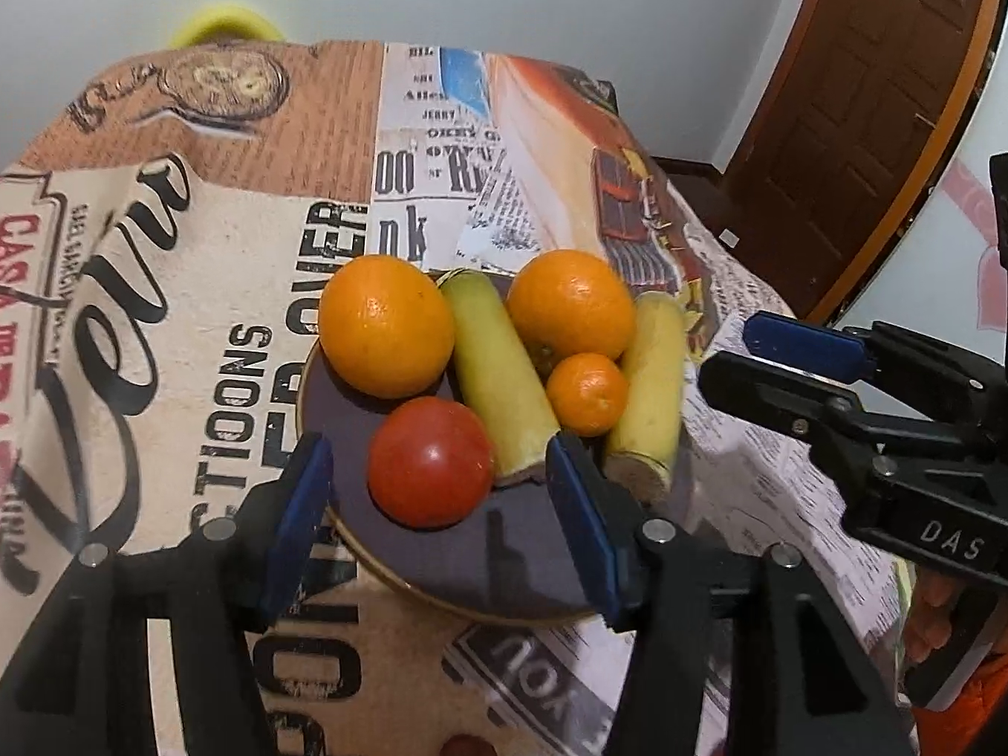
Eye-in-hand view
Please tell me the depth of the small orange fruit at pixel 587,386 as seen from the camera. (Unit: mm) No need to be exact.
About 188 millimeters
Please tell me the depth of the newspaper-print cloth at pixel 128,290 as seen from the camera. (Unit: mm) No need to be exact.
About 205 millimeters
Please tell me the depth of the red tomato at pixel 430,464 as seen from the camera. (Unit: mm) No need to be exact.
About 149 millimeters
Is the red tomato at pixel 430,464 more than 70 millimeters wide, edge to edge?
No
